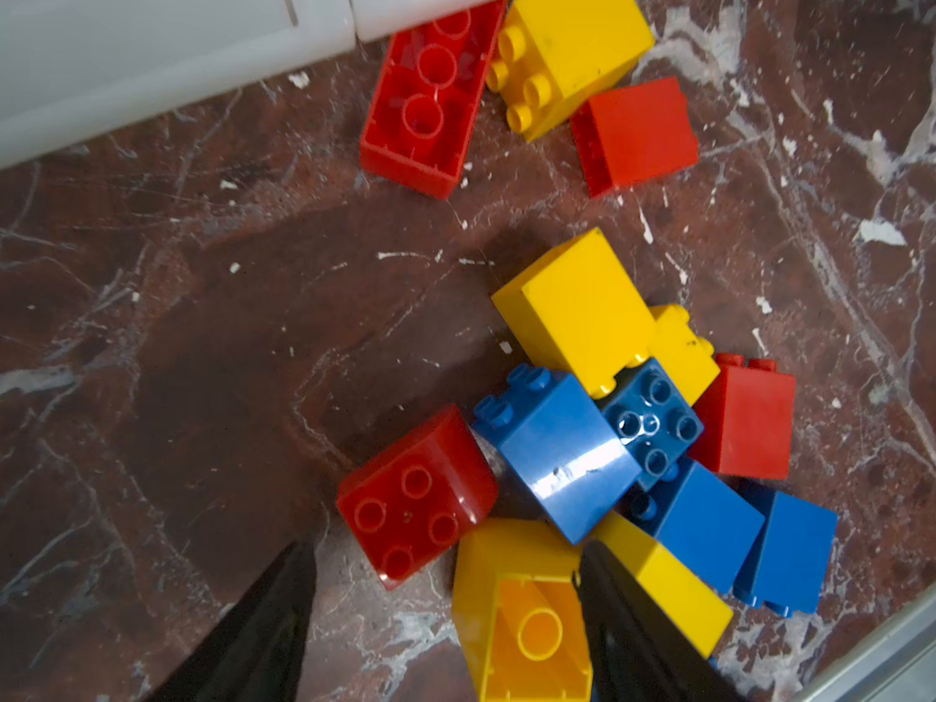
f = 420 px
Query: If the long red lego @ (417, 135) were turned to face toward the yellow lego @ (574, 37), which way would it face in the image, right or left?
Result: right
Query: If a scanner read the photo column by column starting from the left, which would it reach first: the yellow block @ (691, 604) or the long red lego @ (417, 135)?
Result: the long red lego
Query: Pulling a blind down over this picture from the top, which disappears first: the yellow block @ (691, 604) or the yellow lego @ (574, 37)?
Result: the yellow lego
Query: Which side, right or left, should the arm veer to deliberately nudge the yellow block @ (691, 604)?
Result: right
Query: If the image is covered over from the top downward, is the long red lego @ (417, 135) hidden before the yellow block @ (691, 604)?
Result: yes
